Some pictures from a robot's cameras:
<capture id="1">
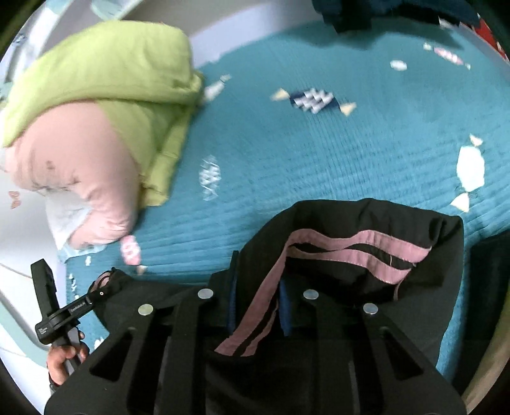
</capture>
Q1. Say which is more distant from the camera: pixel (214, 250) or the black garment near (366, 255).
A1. pixel (214, 250)

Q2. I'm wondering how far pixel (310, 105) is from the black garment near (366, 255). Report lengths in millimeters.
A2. 341 mm

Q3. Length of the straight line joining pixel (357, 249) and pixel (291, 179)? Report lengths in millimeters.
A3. 202 mm

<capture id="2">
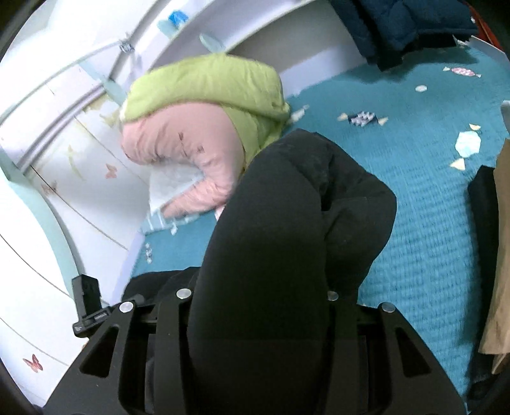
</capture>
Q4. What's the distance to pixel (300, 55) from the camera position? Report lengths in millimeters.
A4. 759 mm

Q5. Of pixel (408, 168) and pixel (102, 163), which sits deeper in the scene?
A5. pixel (102, 163)

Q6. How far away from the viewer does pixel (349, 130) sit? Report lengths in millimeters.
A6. 549 mm

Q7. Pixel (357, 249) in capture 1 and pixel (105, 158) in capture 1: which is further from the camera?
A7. pixel (105, 158) in capture 1

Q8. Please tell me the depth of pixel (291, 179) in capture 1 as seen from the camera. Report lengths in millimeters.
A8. 343 mm

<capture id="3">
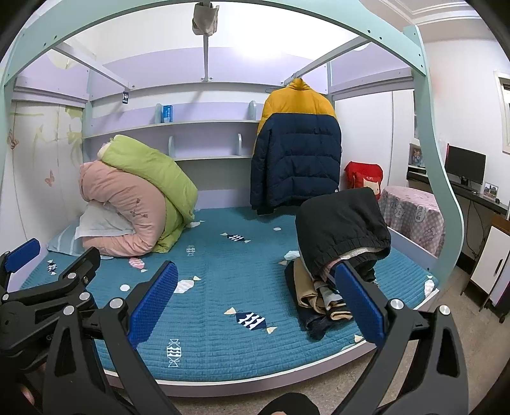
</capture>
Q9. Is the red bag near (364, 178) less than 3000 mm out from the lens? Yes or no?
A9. yes

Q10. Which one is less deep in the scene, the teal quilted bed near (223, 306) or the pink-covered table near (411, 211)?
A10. the teal quilted bed

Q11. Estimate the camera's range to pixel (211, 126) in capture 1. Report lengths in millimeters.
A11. 470 mm

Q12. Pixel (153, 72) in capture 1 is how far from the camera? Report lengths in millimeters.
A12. 319 mm

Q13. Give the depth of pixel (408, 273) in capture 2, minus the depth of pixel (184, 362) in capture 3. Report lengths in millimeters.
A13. -99 mm

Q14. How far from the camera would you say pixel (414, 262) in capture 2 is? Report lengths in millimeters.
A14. 267 mm

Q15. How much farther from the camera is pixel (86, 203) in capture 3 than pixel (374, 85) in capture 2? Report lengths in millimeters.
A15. 102 mm

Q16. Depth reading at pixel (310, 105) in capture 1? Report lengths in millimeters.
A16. 374 mm

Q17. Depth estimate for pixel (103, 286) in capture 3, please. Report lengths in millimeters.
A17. 581 mm

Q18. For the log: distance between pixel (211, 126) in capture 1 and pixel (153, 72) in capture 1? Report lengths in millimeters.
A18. 209 mm

